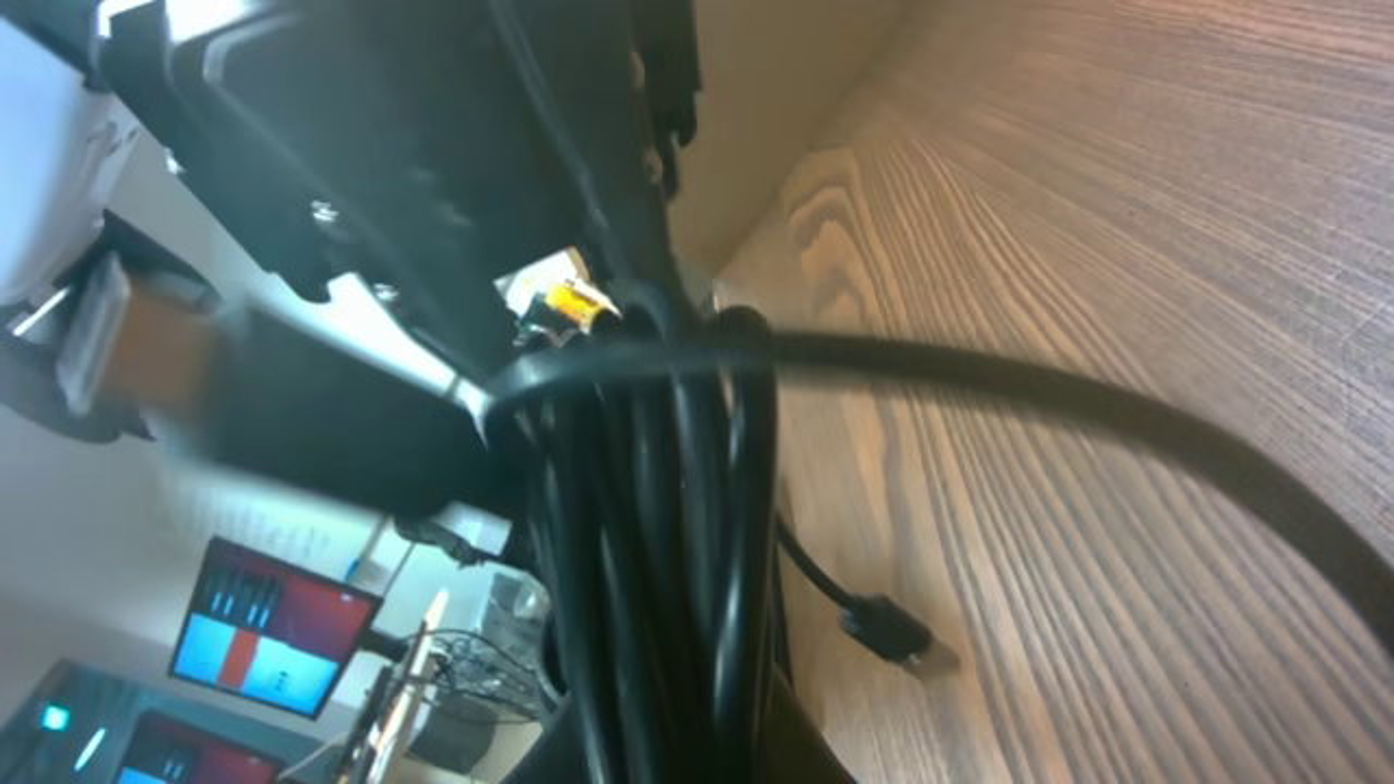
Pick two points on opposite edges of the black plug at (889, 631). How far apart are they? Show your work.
Actual size ≈ 4.0 cm
Endpoints: (851, 604), (925, 657)
Apparent size = √((925 - 851)² + (657 - 604)²) = 91 px
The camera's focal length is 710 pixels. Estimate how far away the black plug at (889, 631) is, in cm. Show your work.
Depth = focal length · actual size / apparent size = 710 · 4.0 / 91 = 31.2 cm
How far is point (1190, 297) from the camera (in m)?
0.274
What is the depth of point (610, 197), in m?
0.097
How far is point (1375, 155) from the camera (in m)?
0.237
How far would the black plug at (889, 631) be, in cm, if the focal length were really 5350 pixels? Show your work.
Depth = focal length · actual size / apparent size = 5350 · 4.0 / 91 = 235.2 cm
